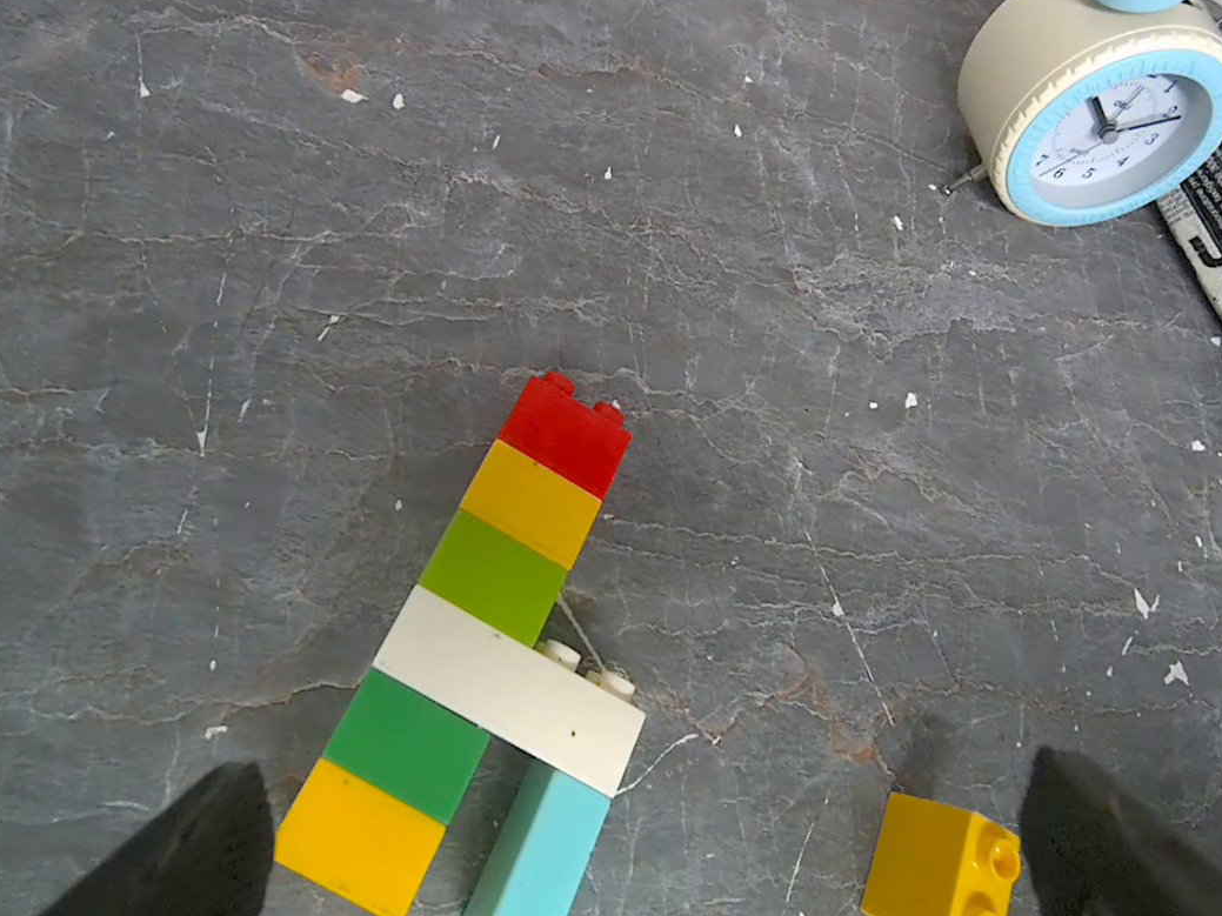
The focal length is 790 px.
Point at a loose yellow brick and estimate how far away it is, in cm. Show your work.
Location: (942, 884)
Endpoints: (871, 867), (1009, 903)
Size in pixels = √((1009 − 871)² + (903 − 867)²) = 143 px
Real size ≈ 3.8 cm
Distance = focal length × real size ÷ size in pixels = 790 × 3.8 ÷ 143 = 21.0 cm
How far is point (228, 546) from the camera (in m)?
0.21
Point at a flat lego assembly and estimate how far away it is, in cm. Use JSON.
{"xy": [502, 622], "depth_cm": 19.1}
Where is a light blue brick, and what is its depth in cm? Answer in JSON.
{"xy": [538, 875], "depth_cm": 17.6}
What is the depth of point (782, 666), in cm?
24.2
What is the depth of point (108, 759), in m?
0.18
